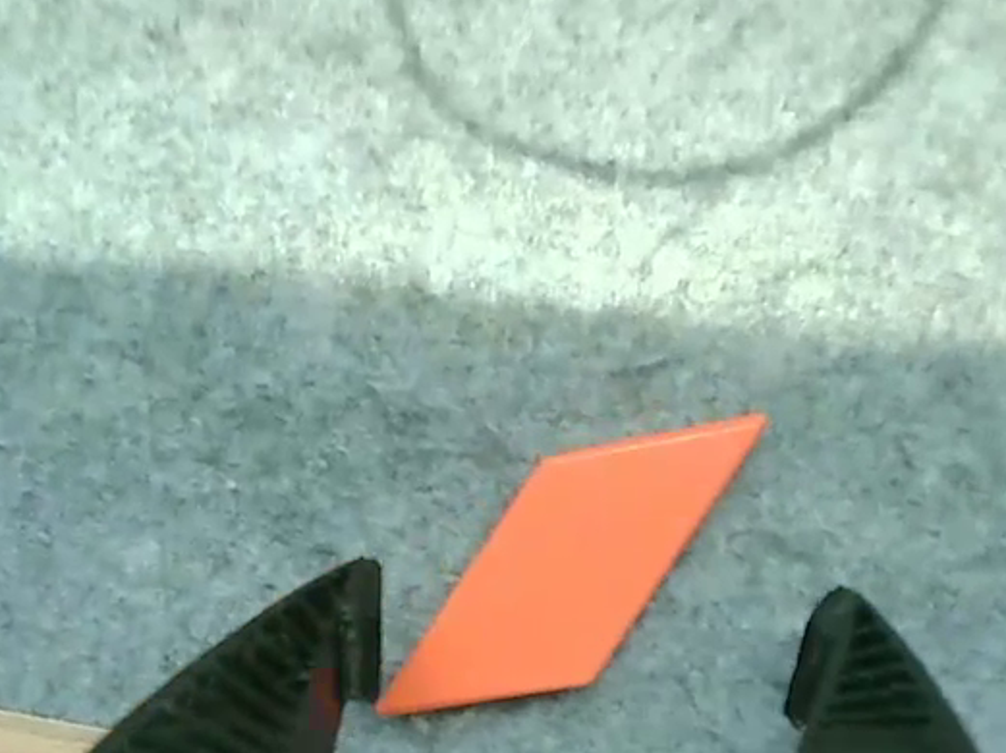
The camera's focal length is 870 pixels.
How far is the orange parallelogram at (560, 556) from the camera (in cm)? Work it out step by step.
True size ≈ 2.5 cm
Edges: (502, 517), (642, 612)
Size in the image = √((642 − 502)² + (612 − 517)²) = 169 px
Distance from the camera = focal length × true size / size in the image = 870 × 2.5 / 169 = 12.9 cm
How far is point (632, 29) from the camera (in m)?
0.147
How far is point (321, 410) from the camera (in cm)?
14.9
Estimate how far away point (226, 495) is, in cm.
15.1
